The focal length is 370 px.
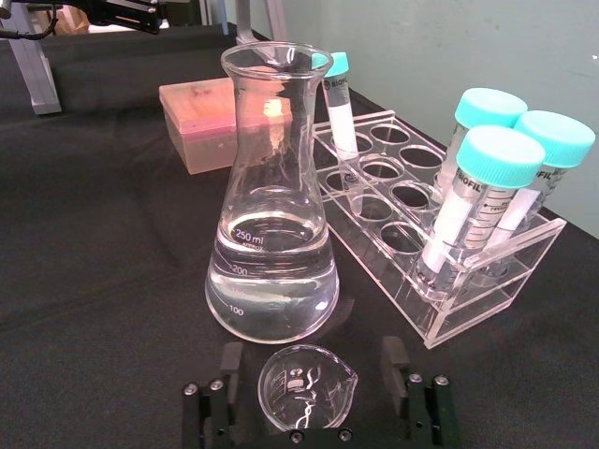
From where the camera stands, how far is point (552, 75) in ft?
1.763

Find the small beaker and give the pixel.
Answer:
[308, 383]

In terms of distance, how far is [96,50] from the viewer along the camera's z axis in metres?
0.578

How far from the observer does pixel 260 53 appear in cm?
15.5

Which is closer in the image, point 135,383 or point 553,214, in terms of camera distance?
point 135,383

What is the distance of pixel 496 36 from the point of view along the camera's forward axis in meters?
0.589

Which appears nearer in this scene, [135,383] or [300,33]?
[135,383]

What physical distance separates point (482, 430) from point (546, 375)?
0.059m

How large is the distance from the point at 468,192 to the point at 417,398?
3.79 inches

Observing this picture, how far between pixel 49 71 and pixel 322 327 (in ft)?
1.455

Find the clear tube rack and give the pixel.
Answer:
(421, 215)

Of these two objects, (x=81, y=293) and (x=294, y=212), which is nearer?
(x=294, y=212)

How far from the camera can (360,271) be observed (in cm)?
26.7

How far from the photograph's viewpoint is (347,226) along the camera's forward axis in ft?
0.937

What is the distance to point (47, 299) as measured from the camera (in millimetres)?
233

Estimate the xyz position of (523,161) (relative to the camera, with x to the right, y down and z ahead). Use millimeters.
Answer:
(94, -27, 152)

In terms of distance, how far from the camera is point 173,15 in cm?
29.2

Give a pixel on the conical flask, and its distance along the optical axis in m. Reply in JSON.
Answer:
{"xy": [272, 235], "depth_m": 0.184}

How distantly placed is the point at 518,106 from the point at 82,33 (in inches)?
28.19

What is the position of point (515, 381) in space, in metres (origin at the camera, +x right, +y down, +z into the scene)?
(0.126, 0.090, 0.211)
